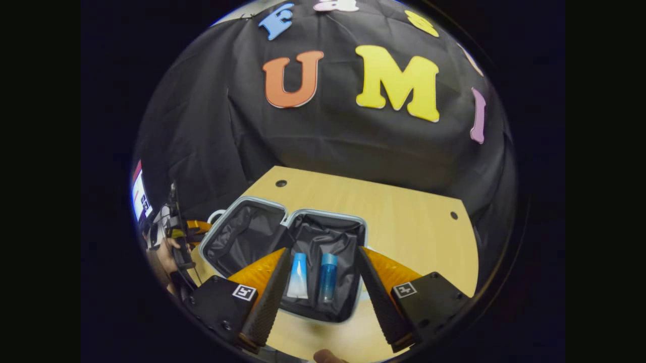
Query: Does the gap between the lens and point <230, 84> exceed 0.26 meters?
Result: yes
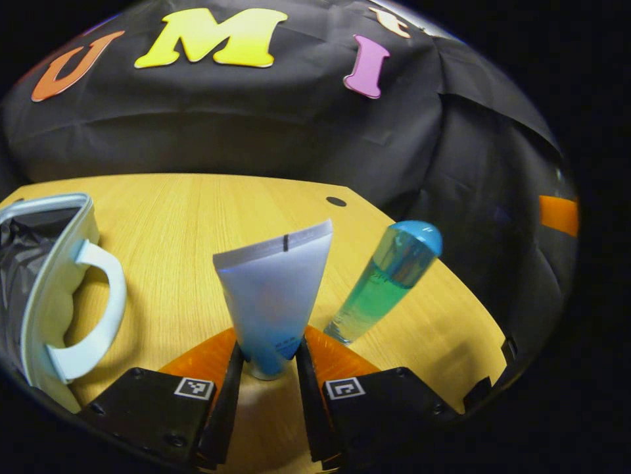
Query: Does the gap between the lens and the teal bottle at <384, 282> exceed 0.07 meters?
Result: yes
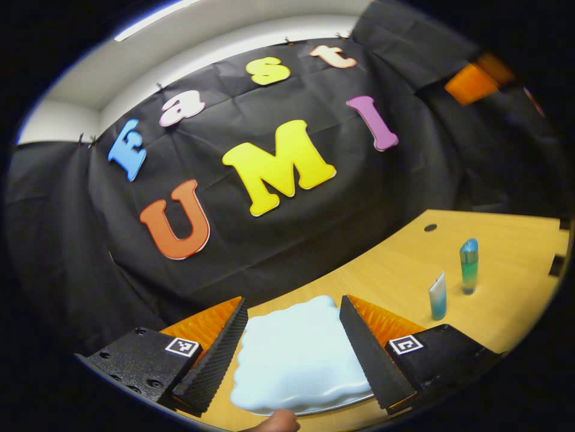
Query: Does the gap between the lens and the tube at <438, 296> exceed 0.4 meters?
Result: no
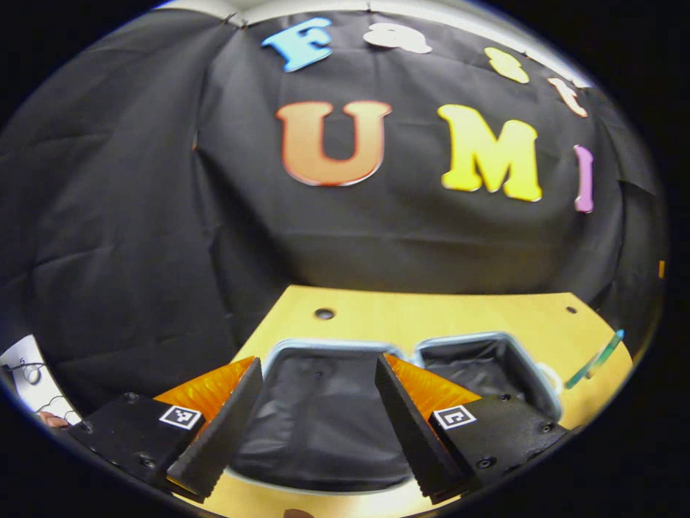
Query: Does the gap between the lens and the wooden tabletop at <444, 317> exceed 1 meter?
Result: no
